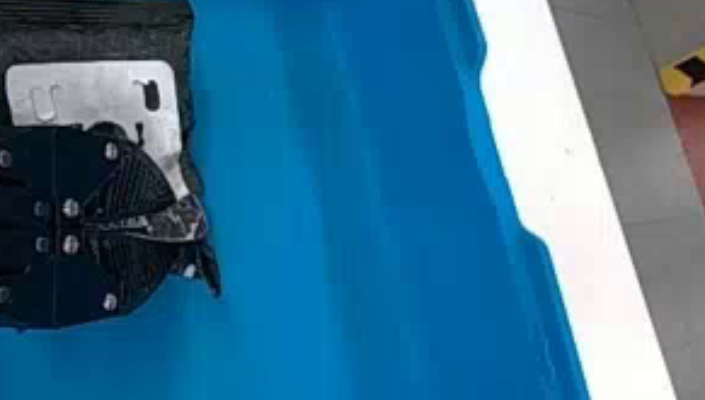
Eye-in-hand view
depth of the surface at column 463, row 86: 23.9 centimeters.
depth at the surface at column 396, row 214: 26.7 centimeters.
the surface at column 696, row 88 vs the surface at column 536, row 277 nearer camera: The surface at column 536, row 277.
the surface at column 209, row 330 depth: 21.8 centimeters.
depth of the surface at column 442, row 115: 24.6 centimeters.
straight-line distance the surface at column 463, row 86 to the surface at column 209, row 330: 15.4 centimeters.
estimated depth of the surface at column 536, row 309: 21.6 centimeters.
